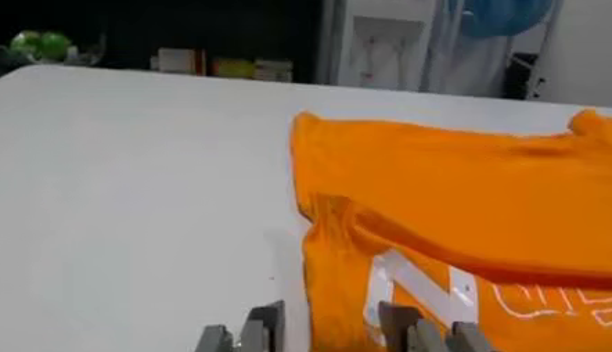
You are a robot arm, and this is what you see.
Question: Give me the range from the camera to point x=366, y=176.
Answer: 38.3 centimetres.

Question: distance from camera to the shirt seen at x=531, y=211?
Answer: 35.1 centimetres.

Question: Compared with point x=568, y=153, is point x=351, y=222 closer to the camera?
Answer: Yes.

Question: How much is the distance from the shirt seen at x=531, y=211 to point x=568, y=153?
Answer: 16.4 centimetres.

